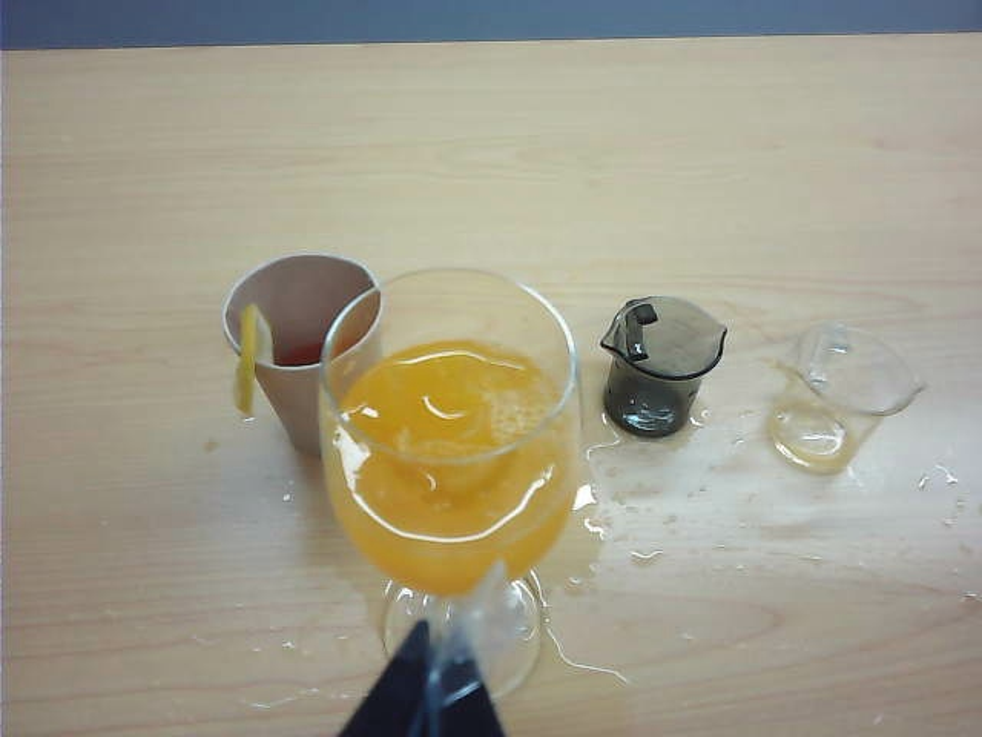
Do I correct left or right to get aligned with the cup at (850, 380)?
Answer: Should be right.
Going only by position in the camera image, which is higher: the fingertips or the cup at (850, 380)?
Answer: The cup at (850, 380) is higher in the camera image.
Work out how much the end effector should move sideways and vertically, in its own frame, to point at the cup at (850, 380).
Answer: The gripper should go 8.6 inches right and 5.2 inches down.
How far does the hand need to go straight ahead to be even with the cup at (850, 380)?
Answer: 12.2 inches or so.
